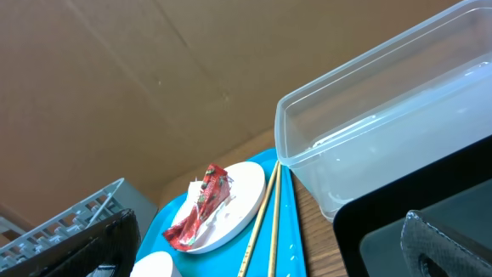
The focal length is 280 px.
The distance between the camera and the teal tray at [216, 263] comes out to 36.7 cm.
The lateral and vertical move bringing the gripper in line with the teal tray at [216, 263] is 7.3 cm left and 25.2 cm down.
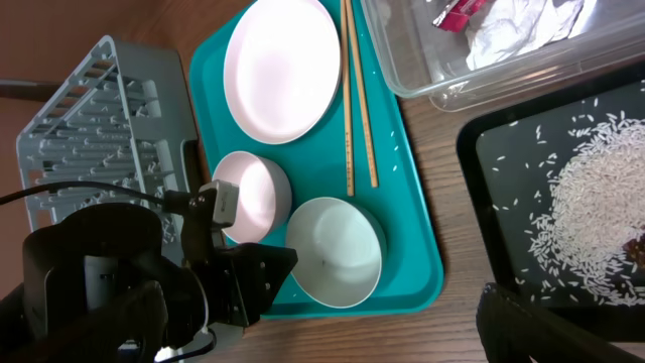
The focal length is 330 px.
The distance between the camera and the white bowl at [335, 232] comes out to 39.5 cm.
